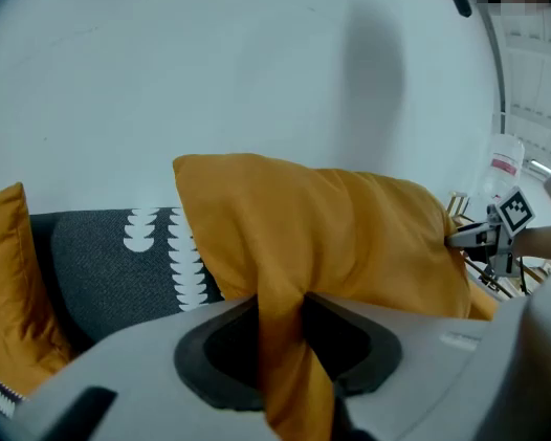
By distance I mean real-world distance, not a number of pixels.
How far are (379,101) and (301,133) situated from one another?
8.27 inches

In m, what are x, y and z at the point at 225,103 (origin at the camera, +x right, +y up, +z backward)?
(-0.070, 0.163, -0.185)

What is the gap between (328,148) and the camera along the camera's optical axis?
269mm

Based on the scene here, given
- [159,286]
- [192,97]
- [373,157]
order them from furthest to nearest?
[373,157] > [159,286] > [192,97]

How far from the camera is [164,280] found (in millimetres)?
193

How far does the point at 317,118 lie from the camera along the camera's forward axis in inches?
9.28

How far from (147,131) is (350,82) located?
34.4cm

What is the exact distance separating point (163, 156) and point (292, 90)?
0.216 m

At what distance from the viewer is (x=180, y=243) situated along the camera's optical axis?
0.197 m

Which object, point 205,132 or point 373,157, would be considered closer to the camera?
point 205,132

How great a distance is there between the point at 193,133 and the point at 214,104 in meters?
0.050

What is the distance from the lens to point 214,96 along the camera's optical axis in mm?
176

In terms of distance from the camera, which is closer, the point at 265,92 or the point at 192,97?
the point at 192,97

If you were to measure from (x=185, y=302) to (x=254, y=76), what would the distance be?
34.7cm

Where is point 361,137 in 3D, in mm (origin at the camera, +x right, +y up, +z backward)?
(179, 172, -280)

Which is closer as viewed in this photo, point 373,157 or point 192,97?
point 192,97

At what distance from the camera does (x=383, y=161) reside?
0.331m

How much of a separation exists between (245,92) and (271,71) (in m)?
0.052

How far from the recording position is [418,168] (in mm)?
397

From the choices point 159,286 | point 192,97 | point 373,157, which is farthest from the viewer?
point 373,157

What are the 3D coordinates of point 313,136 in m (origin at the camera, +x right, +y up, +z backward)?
(0.066, 0.145, -0.250)

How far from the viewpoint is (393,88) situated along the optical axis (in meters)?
0.241

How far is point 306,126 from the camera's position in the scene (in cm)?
23.7
